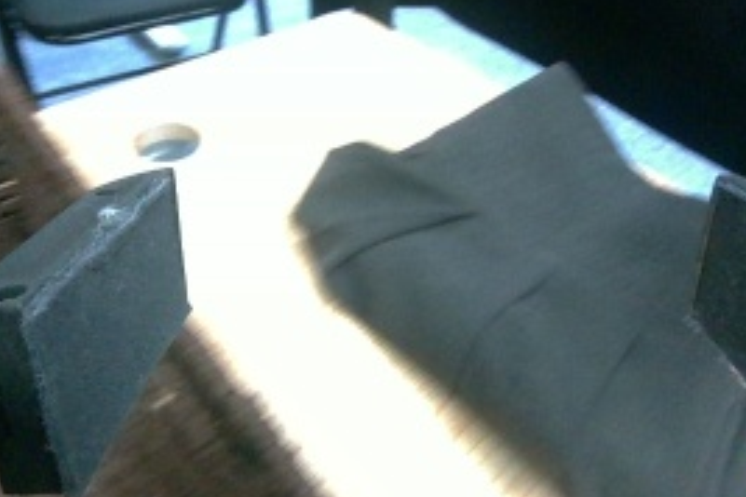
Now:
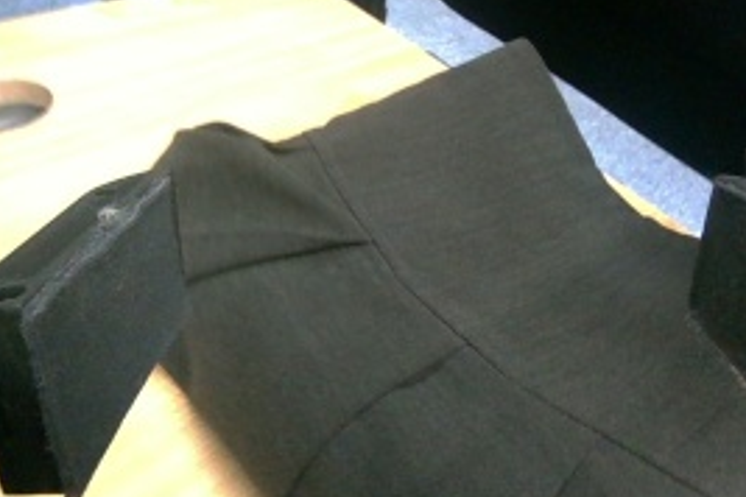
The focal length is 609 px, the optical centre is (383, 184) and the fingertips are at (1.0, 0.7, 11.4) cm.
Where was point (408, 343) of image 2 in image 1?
[517, 275]
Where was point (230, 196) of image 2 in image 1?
[379, 190]
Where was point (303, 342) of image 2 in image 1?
[449, 278]
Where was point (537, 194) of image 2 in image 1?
[584, 173]
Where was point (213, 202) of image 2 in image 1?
[368, 195]
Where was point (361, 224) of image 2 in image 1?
[471, 202]
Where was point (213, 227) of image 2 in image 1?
[371, 211]
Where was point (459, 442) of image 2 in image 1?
[562, 329]
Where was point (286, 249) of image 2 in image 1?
[426, 222]
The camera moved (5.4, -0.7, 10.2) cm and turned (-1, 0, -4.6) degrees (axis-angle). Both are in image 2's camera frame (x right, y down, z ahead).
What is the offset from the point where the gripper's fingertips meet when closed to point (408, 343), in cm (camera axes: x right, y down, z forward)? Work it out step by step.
Match in image 1: (517, 275)
Lens distortion: small
Without the rotation = (517, 275) rotated by (1, 0, 4.6) degrees = (509, 275)
Parallax in x = 509 - 408 = 101 px
Pixels from centre = 509 - 383 = 126 px
Depth = (focal length * move right - pixels from centre * move ahead) / parallax = (609 * 5.4 - 126 * 10.2) / 101 = (3288.6 - 1285.2) / 101 = 2003.4 / 101 = 19.8 cm
Right of the camera = (x - centre x) * depth / focal length = (408 - 383) * 19.8 / 609 = 0.8 cm
Down from the camera = (y - centre y) * depth / focal length = (343 - 184) * 19.8 / 609 = 5.2 cm
Offset = (right, down, depth) - fingertips = (0.8, 5.2, 19.8) - (1.0, 0.7, 11.4) = (-0.2, 4.5, 8.4) cm
Between the fingers? no
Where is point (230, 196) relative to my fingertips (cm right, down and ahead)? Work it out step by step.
Match in image 1: (379, 190)
Lens distortion: small
Without the rotation = (379, 190) rotated by (1, 0, 4.6) degrees = (379, 179)
Parallax in x = 379 - 230 = 149 px
Pixels from centre = 379 - 383 = -4 px
Depth = (focal length * move right - pixels from centre * move ahead) / parallax = (609 * 5.4 - (-4) * 10.2) / 149 = (3288.6 - (-40.8)) / 149 = 3329.4 / 149 = 22.3 cm
Right of the camera = (x - centre x) * depth / focal length = (230 - 383) * 22.3 / 609 = -5.6 cm
Down from the camera = (y - centre y) * depth / focal length = (196 - 184) * 22.3 / 609 = 0.4 cm
Offset = (right, down, depth) - fingertips = (-5.6, 0.4, 22.3) - (1.0, 0.7, 11.4) = (-6.6, -0.3, 10.9) cm
Between the fingers? no
